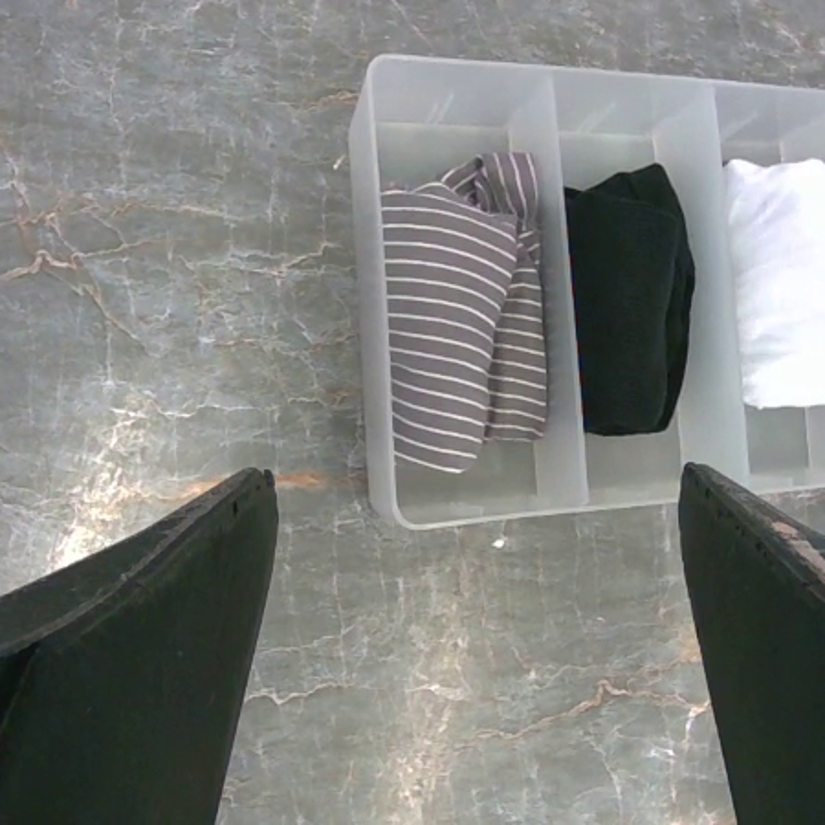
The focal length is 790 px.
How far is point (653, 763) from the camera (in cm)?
35.3
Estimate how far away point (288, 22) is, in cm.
33.2
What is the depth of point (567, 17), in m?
0.37
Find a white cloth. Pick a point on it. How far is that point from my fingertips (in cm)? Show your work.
Where the fingertips would meet: pixel (474, 486), depth ~ 14.9 cm
White cloth: pixel (805, 319), depth ~ 32.1 cm
Ahead = object depth - fingertip depth = 32.1 - 14.9 = 17.2 cm
Right of the fingertips ~ 13.2 cm
Down from the fingertips ~ -4.6 cm
Distance = sqrt(ahead**2 + right**2 + down**2) = sqrt(17.2**2 + 13.2**2 + (-4.6)**2) = 22.2 cm
